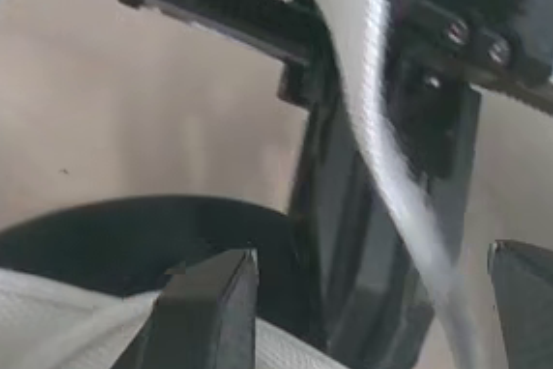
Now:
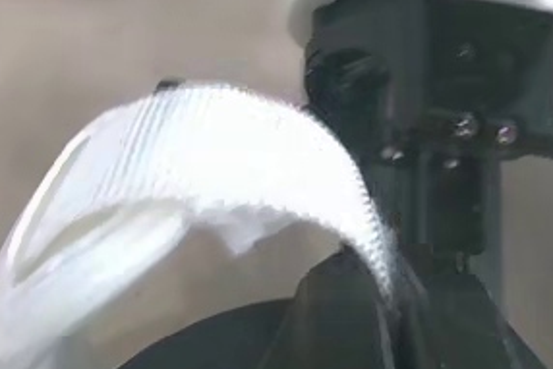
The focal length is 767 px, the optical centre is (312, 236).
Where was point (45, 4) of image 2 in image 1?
out of view
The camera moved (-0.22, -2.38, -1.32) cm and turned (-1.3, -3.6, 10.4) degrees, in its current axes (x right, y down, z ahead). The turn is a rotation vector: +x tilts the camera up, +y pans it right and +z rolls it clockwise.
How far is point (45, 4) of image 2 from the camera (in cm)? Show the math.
Match in image 1: out of view, so can't triangulate
Estimated depth ≈ 25.8 cm
